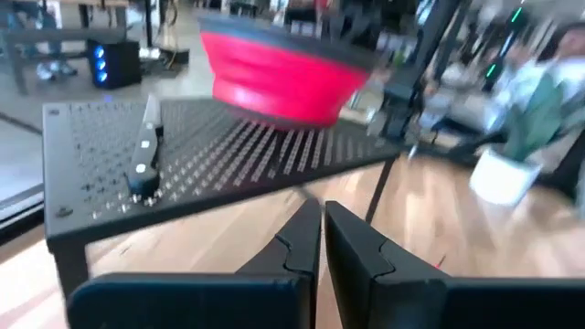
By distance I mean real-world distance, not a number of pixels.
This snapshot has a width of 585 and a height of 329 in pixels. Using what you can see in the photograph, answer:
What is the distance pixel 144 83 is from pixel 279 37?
11.437ft

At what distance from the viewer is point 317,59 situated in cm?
23.6

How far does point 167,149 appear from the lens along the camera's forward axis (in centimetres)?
26.1

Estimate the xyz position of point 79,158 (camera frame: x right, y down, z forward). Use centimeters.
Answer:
(-16.2, -0.6, 22.1)

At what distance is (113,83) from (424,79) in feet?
10.545

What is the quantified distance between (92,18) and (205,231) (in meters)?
4.045

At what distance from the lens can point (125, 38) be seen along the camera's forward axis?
119.18 inches

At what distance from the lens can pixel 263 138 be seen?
12.31 inches

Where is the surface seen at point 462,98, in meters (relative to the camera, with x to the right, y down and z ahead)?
(1.020, -0.415, 1.780)

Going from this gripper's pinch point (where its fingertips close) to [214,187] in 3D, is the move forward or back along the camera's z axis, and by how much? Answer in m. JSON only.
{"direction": "forward", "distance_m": 0.113}

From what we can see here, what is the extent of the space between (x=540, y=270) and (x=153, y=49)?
4206 mm

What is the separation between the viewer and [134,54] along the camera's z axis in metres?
3.070

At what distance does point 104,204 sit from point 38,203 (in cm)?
22.3

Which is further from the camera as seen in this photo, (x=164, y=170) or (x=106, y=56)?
(x=106, y=56)

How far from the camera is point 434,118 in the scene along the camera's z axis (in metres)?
1.986

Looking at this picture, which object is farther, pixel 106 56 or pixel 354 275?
pixel 106 56

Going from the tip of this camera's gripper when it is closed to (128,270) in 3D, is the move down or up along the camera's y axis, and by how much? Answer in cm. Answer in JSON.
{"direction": "down", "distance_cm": 9.2}

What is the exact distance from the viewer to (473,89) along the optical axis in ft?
5.717

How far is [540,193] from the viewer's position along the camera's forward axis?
0.627 meters

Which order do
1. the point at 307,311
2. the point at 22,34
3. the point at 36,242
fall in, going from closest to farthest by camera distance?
1. the point at 307,311
2. the point at 36,242
3. the point at 22,34

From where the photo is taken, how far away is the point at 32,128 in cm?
215.8

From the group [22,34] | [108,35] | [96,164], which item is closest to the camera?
[96,164]

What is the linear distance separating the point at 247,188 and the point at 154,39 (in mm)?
4274

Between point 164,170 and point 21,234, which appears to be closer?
point 164,170

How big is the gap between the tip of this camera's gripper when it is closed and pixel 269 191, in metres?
0.141

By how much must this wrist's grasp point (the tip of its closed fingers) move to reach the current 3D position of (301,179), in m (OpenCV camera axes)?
(-0.004, -0.008, 0.155)

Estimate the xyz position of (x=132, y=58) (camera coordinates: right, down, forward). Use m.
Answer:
(-1.687, -1.131, 3.052)
